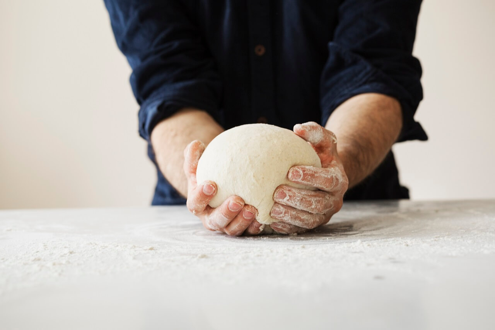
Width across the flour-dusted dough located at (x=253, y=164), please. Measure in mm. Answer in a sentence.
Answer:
The flour-dusted dough located at (x=253, y=164) measures 165 millimeters across.
